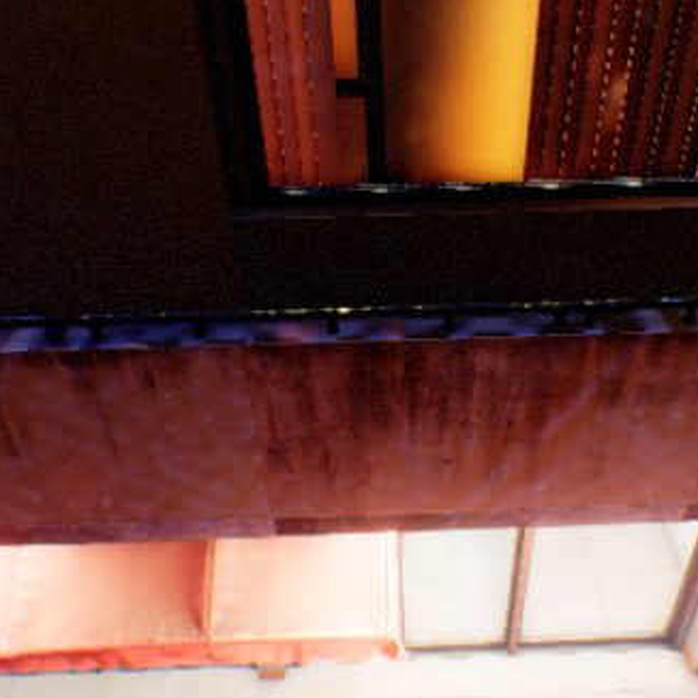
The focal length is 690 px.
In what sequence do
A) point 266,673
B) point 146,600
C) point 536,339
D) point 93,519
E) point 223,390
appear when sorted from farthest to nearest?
point 266,673 > point 146,600 > point 93,519 > point 223,390 > point 536,339

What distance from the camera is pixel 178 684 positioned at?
7398 millimetres

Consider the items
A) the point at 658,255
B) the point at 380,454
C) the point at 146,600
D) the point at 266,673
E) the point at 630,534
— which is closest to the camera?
the point at 380,454

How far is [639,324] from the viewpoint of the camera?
2.67 metres

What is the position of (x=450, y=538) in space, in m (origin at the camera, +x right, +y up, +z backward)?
(1.25, -2.19, -8.37)

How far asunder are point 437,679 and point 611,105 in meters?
5.82

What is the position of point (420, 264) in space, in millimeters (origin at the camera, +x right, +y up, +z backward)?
(444, 521, -4033)

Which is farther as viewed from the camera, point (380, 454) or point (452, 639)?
point (452, 639)

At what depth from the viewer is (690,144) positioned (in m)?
3.82

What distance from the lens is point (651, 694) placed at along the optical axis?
269 inches

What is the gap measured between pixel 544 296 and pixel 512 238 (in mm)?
482

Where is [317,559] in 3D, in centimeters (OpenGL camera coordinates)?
(-18, -140, -490)

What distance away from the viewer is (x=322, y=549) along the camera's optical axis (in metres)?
4.91

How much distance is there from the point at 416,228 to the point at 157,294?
63.9 inches

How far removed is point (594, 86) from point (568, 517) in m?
2.34

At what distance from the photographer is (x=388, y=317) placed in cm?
281

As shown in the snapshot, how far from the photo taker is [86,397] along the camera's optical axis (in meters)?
2.95

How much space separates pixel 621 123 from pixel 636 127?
0.34 feet

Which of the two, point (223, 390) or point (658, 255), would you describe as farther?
point (658, 255)

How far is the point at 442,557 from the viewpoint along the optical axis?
820 centimetres

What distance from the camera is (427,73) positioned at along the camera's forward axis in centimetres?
391

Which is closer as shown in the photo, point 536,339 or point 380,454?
point 536,339

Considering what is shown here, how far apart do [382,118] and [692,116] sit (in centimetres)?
184
